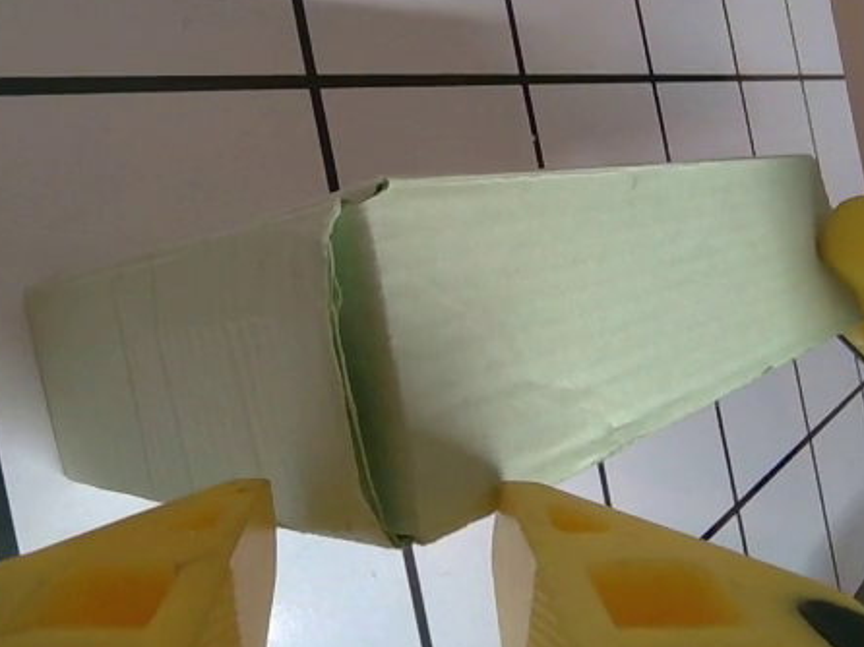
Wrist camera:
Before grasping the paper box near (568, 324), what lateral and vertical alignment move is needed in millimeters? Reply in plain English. Shift 25 millimeters to the right and 16 millimeters up.
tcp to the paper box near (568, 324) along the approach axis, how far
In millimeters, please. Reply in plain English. 20 millimeters more.
